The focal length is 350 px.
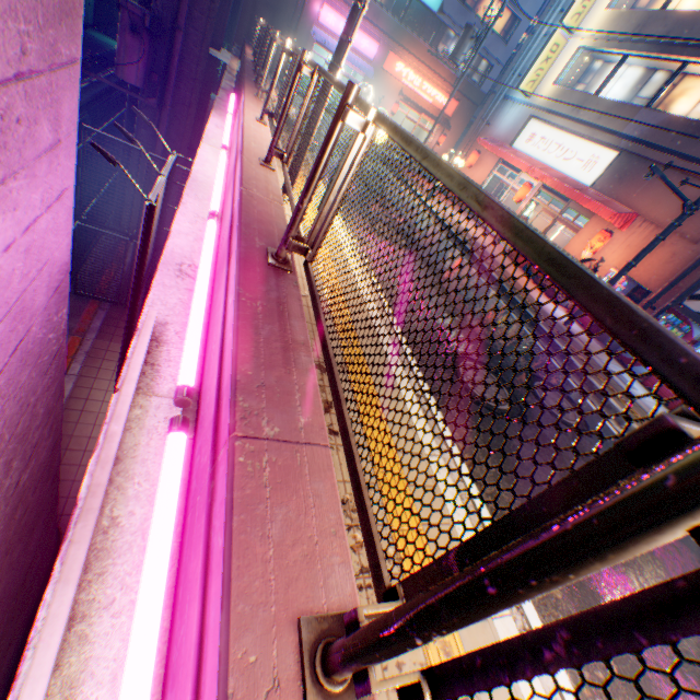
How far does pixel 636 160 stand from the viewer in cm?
1325

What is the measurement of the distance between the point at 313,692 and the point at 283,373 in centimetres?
129

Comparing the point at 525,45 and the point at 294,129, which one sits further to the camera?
the point at 525,45

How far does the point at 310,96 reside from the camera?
161 inches

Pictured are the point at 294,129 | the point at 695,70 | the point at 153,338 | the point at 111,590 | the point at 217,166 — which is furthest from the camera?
the point at 695,70

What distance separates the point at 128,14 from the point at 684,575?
12.8 meters

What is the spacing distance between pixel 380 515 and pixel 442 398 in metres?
2.48

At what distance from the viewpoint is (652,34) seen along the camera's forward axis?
13477mm

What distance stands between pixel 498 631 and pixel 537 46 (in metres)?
25.7

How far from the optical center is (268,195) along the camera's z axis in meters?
3.85

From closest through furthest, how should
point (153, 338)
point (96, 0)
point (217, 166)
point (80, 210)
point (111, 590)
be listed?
point (111, 590) → point (153, 338) → point (217, 166) → point (80, 210) → point (96, 0)

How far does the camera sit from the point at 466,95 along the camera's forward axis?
94.3 feet

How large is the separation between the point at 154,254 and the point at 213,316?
230 inches

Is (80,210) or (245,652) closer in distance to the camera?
(245,652)

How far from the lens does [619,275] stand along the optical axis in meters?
10.3

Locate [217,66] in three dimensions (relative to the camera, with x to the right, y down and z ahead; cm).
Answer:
(-806, -1721, 2122)

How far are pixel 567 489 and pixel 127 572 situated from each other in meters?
1.88

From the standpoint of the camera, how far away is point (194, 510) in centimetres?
184

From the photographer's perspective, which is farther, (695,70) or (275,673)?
(695,70)

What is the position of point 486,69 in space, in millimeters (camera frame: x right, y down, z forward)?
(11015, -22694, 28312)

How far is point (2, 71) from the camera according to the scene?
1.46 m

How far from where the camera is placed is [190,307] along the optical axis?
10.2ft

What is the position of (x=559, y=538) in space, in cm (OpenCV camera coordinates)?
(34, 31, 57)
